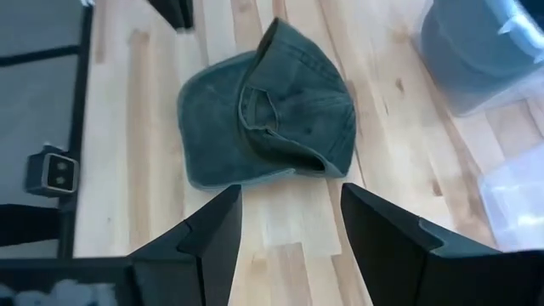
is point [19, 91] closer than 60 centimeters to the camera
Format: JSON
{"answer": false}
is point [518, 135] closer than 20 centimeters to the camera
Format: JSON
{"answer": false}
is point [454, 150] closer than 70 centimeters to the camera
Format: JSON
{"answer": true}
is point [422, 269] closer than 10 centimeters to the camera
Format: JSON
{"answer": true}
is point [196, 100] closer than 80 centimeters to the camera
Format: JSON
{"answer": true}
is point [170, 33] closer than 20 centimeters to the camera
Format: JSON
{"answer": false}
